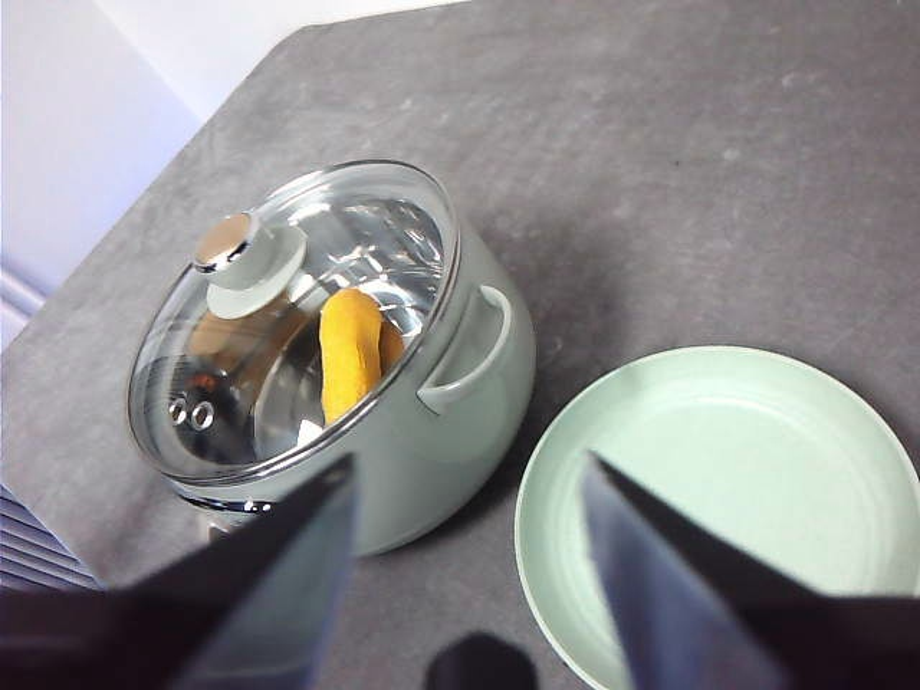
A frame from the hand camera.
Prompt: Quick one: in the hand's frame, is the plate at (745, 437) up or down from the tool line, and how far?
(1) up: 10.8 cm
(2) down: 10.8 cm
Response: (2)

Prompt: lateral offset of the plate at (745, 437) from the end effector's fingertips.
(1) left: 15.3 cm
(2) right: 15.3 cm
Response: (2)

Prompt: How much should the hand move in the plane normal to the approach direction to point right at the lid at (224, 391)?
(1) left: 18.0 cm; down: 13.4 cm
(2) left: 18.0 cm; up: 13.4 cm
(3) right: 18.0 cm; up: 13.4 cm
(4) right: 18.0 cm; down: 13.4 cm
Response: (1)

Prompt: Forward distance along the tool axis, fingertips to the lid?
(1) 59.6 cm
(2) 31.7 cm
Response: (2)

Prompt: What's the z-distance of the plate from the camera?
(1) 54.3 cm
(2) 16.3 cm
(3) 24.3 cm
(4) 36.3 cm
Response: (4)

